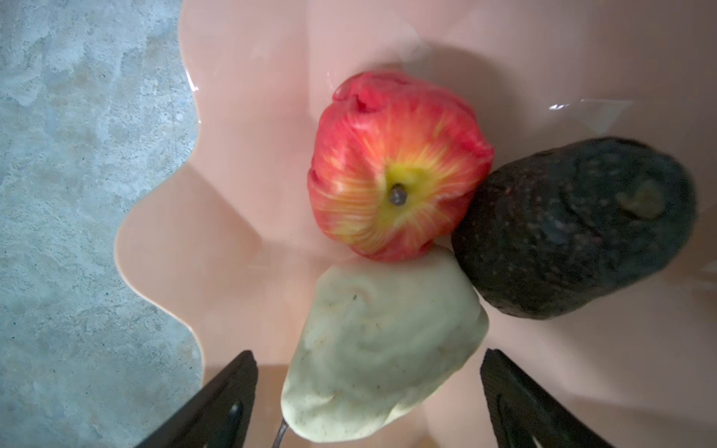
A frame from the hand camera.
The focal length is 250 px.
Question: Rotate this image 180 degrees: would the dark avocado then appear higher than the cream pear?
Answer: no

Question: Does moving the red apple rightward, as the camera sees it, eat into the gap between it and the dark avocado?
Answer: yes

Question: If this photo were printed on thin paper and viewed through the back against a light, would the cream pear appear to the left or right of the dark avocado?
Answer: right

